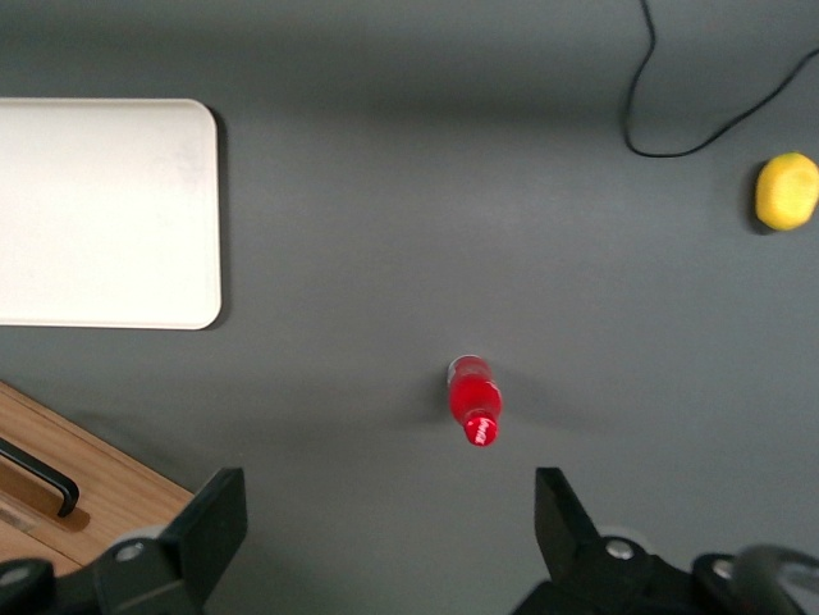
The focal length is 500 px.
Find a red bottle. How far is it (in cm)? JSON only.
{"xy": [476, 404], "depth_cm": 44.2}
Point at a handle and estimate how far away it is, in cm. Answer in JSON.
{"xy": [9, 451], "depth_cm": 48.9}
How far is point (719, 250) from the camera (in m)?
0.572
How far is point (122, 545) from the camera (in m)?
0.103
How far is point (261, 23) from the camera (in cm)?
55.9
